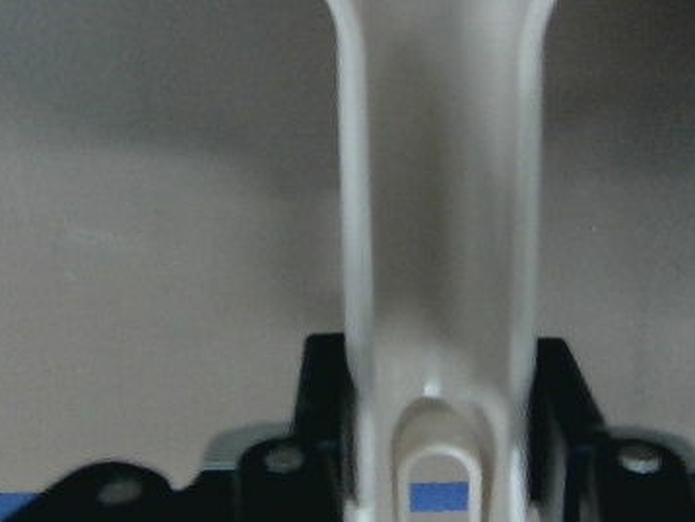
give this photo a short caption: pale plastic piece between black gripper parts
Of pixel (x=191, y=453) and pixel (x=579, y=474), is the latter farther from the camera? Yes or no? No.
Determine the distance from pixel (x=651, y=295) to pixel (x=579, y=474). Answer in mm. 112
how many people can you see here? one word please zero
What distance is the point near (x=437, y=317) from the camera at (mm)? 172
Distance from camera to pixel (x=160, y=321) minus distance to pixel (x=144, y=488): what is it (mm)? 122
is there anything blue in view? yes, there are bits of blue near the bottom of the photo.
